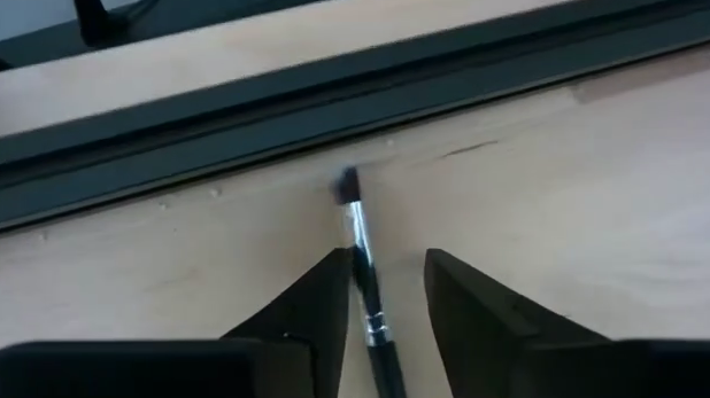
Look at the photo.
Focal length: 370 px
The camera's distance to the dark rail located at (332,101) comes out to 9.9 cm.
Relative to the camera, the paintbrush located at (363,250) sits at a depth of 10.9 cm.
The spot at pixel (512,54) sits 10.4 cm from the camera.
